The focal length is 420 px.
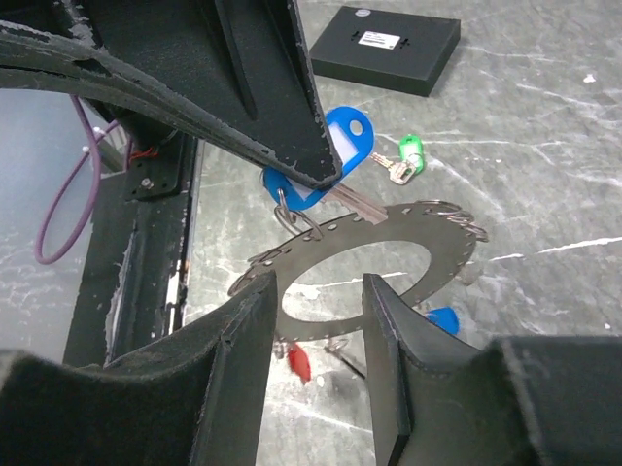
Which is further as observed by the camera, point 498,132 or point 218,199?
point 218,199

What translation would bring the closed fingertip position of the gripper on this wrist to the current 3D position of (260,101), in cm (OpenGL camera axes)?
(-2.0, 6.1, 1.1)

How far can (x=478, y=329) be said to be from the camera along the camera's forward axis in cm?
33.2

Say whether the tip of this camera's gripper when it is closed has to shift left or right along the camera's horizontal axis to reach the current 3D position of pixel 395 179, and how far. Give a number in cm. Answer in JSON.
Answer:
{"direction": "right", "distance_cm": 8.2}

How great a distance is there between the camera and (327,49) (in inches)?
20.03

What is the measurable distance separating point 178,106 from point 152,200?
401 mm

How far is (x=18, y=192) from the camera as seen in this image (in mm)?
580

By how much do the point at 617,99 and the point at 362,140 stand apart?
377mm

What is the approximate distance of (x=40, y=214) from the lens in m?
0.55

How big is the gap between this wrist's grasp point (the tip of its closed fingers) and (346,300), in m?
0.23

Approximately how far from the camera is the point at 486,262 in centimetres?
35.6

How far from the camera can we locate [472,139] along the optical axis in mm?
418

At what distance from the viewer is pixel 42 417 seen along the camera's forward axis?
38mm

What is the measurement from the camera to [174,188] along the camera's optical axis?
1.613 feet

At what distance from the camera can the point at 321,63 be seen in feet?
1.66

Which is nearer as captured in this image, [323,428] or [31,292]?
[323,428]

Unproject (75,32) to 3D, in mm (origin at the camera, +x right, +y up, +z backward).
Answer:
(-60, 51, -111)

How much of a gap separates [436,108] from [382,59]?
8.6cm

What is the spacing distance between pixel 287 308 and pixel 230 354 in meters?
0.31

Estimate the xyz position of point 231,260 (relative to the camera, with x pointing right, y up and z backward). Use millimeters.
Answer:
(-80, -28, -434)

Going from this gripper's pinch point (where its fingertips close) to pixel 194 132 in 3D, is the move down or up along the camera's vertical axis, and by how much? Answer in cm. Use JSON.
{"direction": "up", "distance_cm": 5.2}

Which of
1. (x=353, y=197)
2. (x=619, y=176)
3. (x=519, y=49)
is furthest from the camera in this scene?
(x=519, y=49)

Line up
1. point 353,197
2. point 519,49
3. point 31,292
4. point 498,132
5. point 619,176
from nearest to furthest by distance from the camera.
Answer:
1. point 353,197
2. point 619,176
3. point 498,132
4. point 519,49
5. point 31,292

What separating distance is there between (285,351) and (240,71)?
284 mm

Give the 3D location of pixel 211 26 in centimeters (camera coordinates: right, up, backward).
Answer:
(-3.1, 6.4, -13.1)

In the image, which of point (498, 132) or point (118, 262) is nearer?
point (498, 132)

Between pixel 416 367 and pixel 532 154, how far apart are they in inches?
15.42
